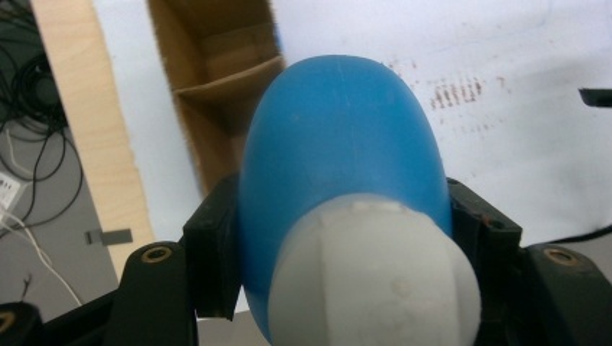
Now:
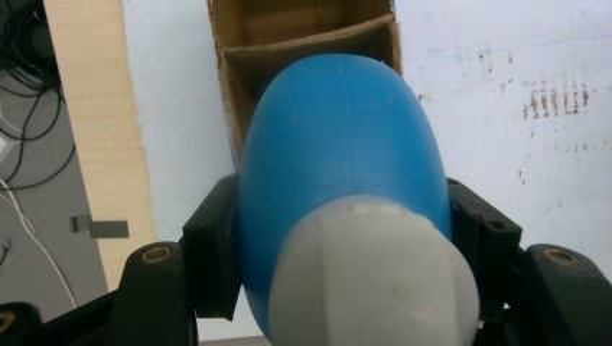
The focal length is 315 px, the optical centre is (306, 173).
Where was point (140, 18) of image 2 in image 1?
[125, 68]
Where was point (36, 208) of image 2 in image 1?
[51, 241]
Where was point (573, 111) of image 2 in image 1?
[471, 99]
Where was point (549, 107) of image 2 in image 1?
[451, 98]
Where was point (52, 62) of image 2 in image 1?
[56, 108]
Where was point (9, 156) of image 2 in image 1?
[23, 196]
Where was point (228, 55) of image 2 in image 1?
[182, 95]
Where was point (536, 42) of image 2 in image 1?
[432, 50]
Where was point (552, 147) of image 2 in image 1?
[459, 129]
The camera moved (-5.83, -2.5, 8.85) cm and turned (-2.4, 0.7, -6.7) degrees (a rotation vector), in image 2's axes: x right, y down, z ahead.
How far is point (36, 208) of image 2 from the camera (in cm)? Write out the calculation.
Match in image 1: (51, 241)
Lens distortion: small
Without the rotation = (51, 241) rotated by (2.4, -0.7, 6.7) degrees = (41, 198)
Disparity in y = 198 - 208 = -10 px
Pixels from centre = 198 - 173 = 25 px
Depth = (focal length * move down - pixels from centre * move ahead) / disparity = (315 * (-2.5) - 25 * 8.85) / (-10) = (-787.5 - 221.25) / (-10) = -1008.75 / (-10) = 100.9 cm
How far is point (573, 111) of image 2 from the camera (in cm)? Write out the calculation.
Match in image 1: (471, 99)
Lens distortion: small
Without the rotation = (471, 99) rotated by (2.4, -0.7, 6.7) degrees = (476, 105)
Disparity in x = 476 - 573 = -97 px
Pixels from centre = 476 - 306 = 170 px
Depth = (focal length * move right - pixels from centre * move ahead) / disparity = (315 * (-5.83) - 170 * 8.85) / (-97) = (-1836.45 - 1504.5) / (-97) = -3340.95 / (-97) = 34.4 cm
